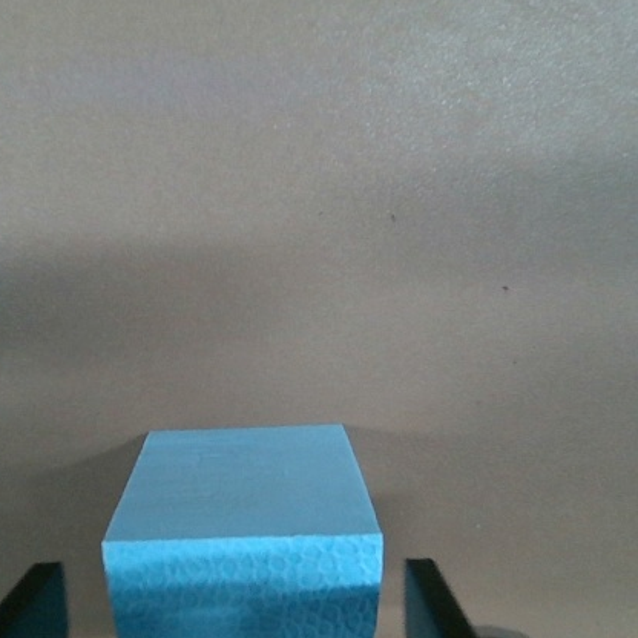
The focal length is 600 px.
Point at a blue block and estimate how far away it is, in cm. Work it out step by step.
Position in the image: (246, 548)
Edge pixels: (108, 574), (381, 574)
Size in pixels = 381 - 108 = 273 px
Physical size: about 5.7 cm
Distance from the camera = focal length * physical size / size in pixels = 600 * 5.7 / 273 = 12.5 cm
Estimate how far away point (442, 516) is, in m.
0.191
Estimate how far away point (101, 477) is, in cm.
18.5
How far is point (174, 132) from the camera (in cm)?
15.8
